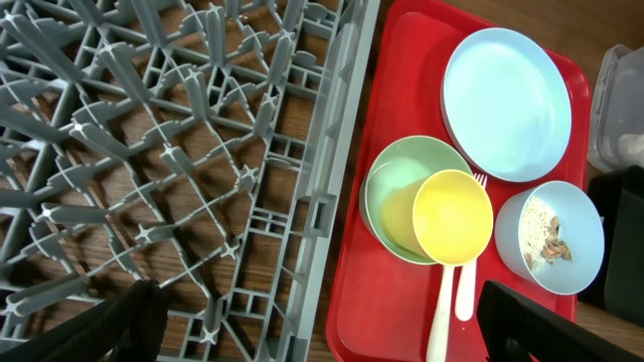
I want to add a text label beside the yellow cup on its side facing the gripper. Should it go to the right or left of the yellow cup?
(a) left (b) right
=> a
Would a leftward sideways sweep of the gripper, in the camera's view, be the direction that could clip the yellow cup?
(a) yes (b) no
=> b
